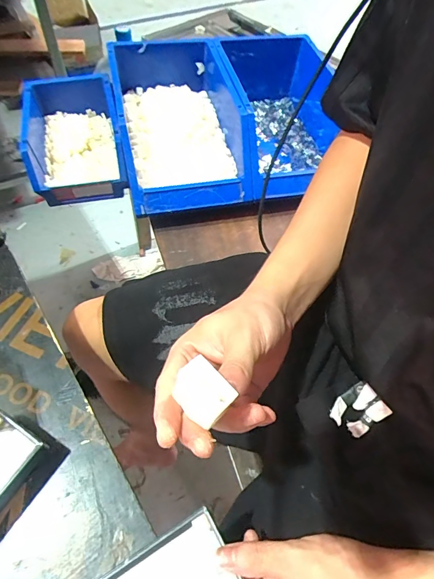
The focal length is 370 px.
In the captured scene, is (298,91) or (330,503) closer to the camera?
(330,503)

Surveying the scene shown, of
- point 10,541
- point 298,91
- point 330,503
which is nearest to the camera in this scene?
point 10,541

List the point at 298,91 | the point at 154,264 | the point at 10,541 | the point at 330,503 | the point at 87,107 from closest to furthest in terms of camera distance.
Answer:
the point at 10,541
the point at 330,503
the point at 87,107
the point at 298,91
the point at 154,264

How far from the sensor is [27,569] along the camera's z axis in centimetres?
27.8

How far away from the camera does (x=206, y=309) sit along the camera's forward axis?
42.0 cm

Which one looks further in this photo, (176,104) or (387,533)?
(176,104)

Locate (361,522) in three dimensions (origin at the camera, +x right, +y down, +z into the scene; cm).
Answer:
(12.2, 19.7, 30.9)

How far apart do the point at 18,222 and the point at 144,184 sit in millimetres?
954

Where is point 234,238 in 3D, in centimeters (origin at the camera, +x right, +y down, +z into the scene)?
(3.0, -8.9, 63.3)

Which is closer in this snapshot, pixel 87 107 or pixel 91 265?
pixel 87 107

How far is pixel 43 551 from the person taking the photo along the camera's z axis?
11.24 inches

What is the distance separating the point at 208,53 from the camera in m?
0.712

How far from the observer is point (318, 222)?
34.0cm

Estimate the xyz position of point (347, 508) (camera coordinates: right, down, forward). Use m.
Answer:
(0.113, 0.190, 0.317)

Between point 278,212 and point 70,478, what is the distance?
20.54 inches

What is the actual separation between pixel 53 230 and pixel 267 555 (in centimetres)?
134.0

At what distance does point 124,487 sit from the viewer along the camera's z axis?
1.022ft

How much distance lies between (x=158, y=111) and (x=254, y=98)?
236 millimetres

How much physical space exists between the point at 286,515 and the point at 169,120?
676 millimetres

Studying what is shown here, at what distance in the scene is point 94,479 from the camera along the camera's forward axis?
31.3 cm

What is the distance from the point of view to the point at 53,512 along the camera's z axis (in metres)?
0.299

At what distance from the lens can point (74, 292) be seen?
3.824ft

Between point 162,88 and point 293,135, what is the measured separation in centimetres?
28.5
